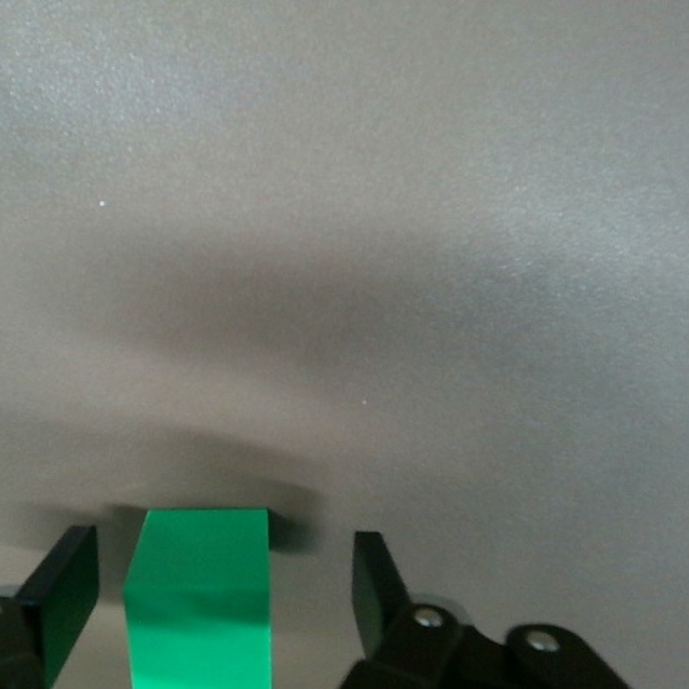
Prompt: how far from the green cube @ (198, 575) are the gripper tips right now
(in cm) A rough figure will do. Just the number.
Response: 4

